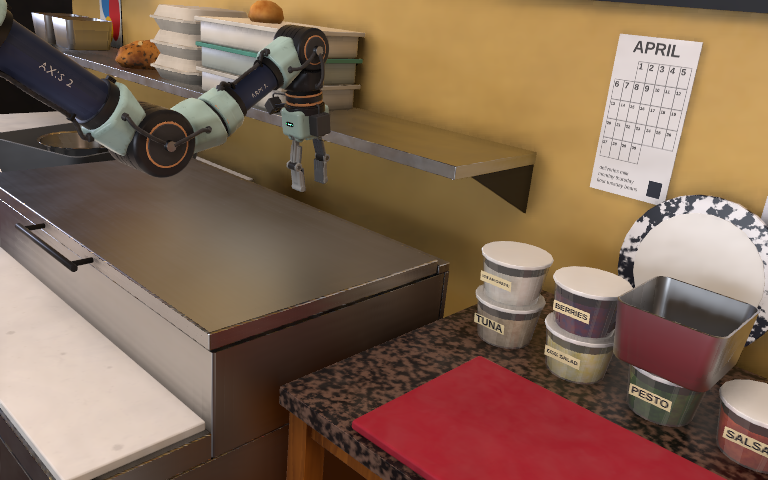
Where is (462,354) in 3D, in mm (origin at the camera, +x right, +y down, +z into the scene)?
(127, 186, 1091)

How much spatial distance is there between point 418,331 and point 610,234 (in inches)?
16.39

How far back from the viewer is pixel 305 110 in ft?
3.72

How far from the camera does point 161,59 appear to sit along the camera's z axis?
183.2cm

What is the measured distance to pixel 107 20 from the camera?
93.92 inches

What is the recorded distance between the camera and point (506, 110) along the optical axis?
1.37m

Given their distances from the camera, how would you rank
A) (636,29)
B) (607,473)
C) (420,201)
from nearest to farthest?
(607,473) → (636,29) → (420,201)

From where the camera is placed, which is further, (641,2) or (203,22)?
(203,22)

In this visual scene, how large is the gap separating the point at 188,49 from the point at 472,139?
0.82 meters

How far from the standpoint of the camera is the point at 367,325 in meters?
1.11

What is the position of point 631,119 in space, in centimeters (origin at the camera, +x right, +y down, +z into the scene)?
(43.7, -21.3, 118.8)

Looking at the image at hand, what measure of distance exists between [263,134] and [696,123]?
121.3 cm

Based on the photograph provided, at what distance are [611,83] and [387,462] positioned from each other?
78.1cm

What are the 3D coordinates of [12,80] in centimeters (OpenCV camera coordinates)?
(-44.1, -18.9, 79.9)

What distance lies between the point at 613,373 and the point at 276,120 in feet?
2.85

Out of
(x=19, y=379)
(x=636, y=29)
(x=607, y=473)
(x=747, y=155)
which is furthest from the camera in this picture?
(x=636, y=29)

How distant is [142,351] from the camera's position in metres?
1.04

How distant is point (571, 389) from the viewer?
1.02m

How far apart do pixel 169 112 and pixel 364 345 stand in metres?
0.48

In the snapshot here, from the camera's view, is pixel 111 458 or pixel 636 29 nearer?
pixel 111 458

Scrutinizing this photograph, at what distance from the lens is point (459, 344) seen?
3.680 feet

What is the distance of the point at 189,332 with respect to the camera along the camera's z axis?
3.006ft

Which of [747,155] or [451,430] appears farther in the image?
[747,155]
